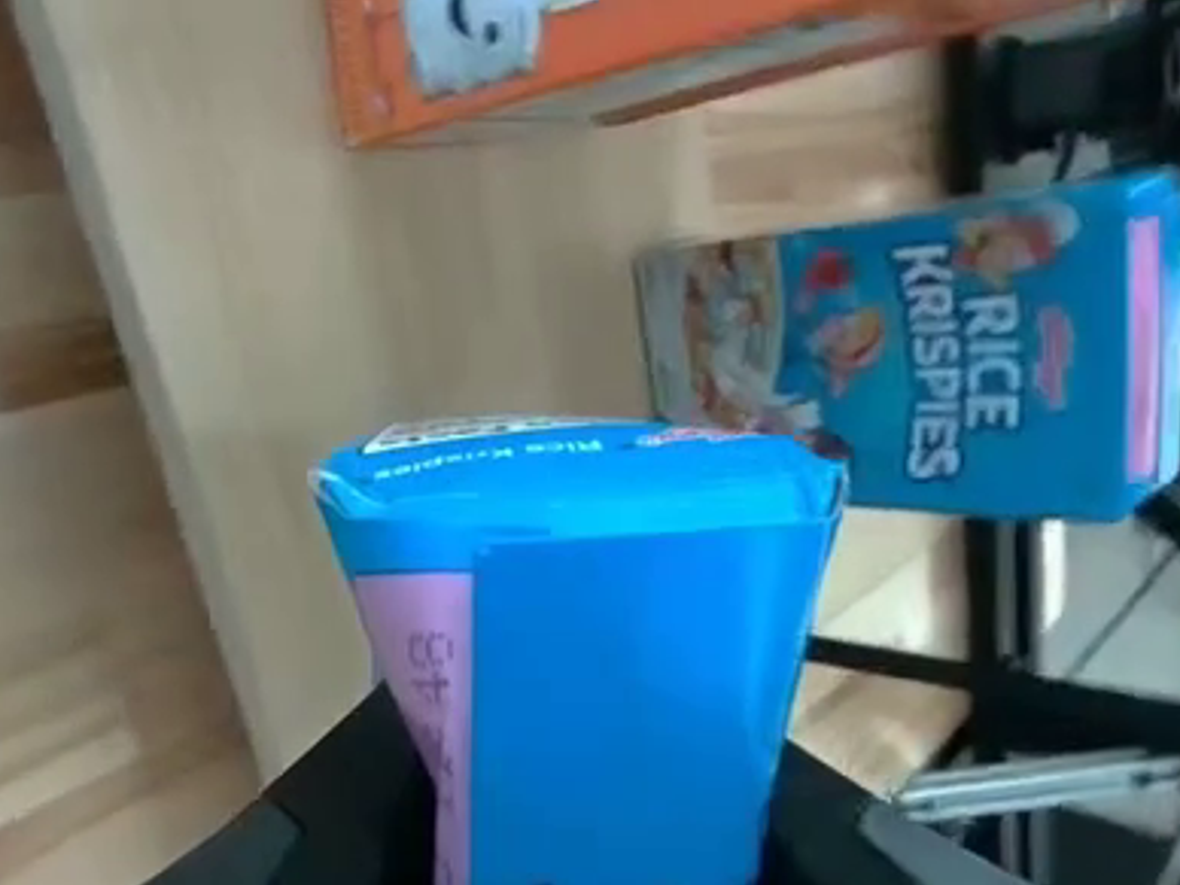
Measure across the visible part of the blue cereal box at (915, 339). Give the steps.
Physical size ≈ 7.0 cm
Edges: (915, 214), (915, 509)
Size in the image = 509 − 214 = 295 px
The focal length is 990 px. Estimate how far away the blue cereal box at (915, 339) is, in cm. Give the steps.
Depth = focal length × physical size ÷ size in the image = 990 × 7.0 ÷ 295 = 23.5 cm
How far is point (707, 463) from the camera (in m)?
0.070
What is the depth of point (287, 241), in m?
0.210
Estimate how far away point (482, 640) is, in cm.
6.4
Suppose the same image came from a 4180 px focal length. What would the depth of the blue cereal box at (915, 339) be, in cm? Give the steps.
Depth = focal length × physical size ÷ size in the image = 4180 × 7.0 ÷ 295 = 99.2 cm
